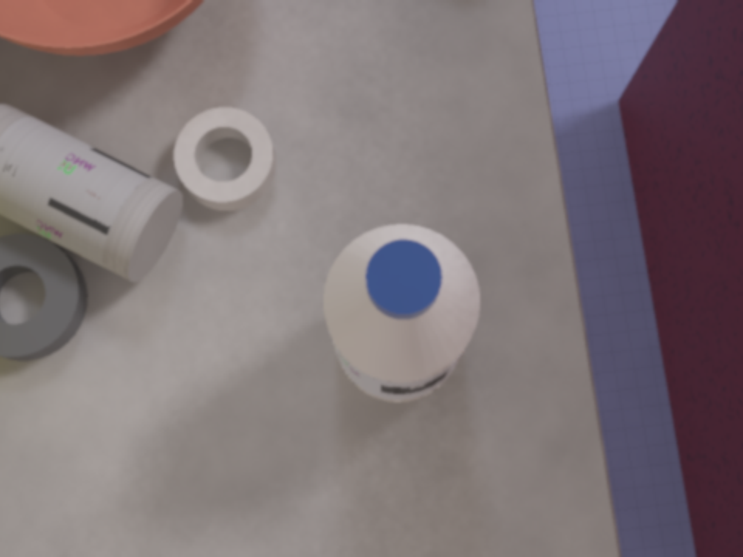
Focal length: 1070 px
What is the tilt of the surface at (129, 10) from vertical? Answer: 90 degrees
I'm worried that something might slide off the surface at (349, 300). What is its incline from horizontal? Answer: 58 degrees
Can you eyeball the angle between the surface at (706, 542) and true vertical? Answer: 0 degrees
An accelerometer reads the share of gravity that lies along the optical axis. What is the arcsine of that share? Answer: 79 degrees
